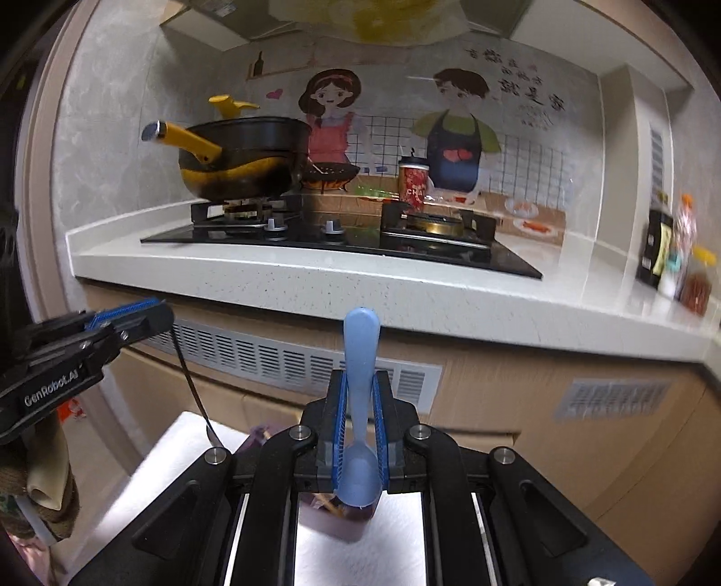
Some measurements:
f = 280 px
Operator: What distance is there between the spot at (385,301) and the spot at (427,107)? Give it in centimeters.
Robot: 69.9
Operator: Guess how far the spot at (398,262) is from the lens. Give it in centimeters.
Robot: 30.5
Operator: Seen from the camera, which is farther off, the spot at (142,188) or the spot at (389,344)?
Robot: spot at (142,188)
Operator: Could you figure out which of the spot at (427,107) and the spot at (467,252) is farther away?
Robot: spot at (427,107)
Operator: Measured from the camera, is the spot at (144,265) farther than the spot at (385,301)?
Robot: yes
